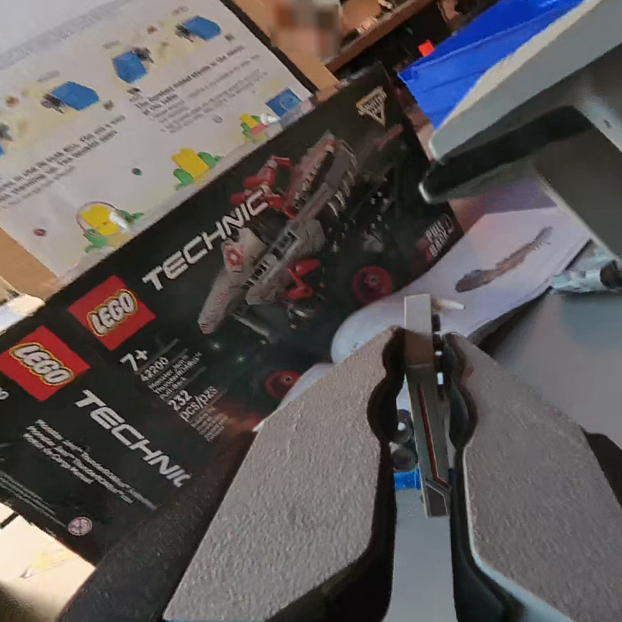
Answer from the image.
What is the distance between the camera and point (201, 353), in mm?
About 330 mm
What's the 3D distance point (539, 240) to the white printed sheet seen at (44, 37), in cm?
About 43.5 cm
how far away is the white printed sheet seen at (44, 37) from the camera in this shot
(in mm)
About 517 mm
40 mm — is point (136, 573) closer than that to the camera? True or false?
False
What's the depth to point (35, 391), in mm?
About 301 mm
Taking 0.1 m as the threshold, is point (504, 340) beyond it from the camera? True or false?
True
